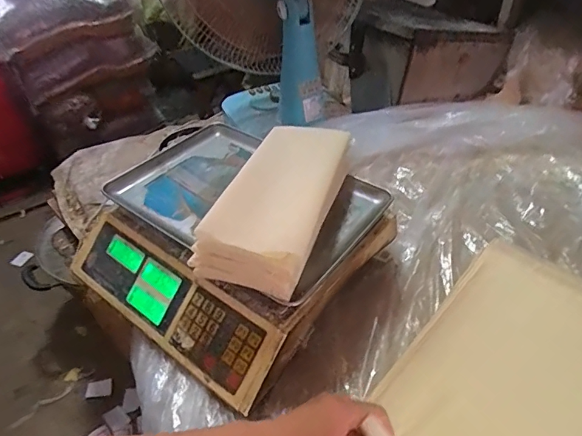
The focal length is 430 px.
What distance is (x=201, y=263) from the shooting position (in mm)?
476

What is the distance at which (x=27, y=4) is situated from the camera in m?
1.172

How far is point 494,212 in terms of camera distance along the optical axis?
0.695 m

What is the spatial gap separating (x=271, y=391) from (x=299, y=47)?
558 millimetres

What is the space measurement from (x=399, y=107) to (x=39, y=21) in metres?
1.097

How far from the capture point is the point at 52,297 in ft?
3.725

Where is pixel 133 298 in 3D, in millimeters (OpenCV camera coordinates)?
(-201, 103, 555)

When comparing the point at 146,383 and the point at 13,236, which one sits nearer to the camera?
the point at 146,383

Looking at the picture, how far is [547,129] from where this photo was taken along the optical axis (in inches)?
31.51

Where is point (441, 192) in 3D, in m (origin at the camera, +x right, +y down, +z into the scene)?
(0.258, -0.043, 0.743)

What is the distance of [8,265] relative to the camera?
1.306 metres

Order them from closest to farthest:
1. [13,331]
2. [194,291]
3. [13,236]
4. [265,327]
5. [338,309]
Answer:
[265,327]
[194,291]
[338,309]
[13,331]
[13,236]

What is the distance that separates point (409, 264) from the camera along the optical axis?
2.060 feet

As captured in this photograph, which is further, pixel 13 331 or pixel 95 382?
pixel 13 331

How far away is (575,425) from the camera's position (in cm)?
44.2

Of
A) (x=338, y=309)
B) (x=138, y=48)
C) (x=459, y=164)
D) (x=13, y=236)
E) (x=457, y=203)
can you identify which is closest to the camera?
(x=338, y=309)

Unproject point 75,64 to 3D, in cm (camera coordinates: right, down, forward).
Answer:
(-75.3, -53.6, 152.1)

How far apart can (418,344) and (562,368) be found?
0.156 metres

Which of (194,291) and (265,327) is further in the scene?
(194,291)

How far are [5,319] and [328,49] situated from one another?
1.069m

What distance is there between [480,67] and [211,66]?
1.034 metres

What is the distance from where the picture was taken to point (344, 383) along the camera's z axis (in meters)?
0.503

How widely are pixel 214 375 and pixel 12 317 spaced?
0.941 m
